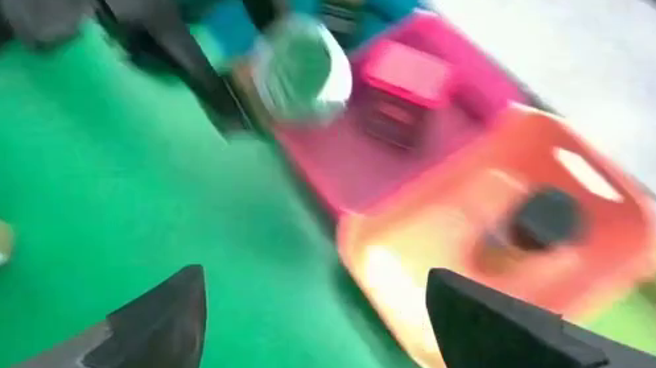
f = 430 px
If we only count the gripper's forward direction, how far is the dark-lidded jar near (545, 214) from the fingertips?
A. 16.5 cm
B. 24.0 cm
A.
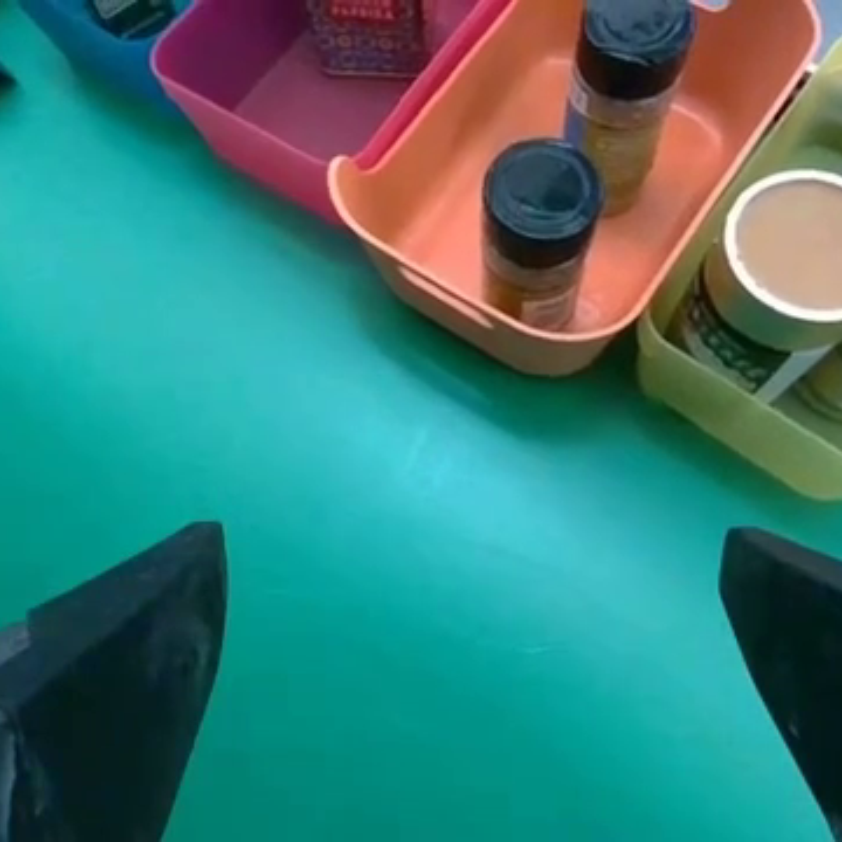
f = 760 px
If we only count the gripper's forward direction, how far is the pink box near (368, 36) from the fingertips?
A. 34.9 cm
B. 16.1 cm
A.
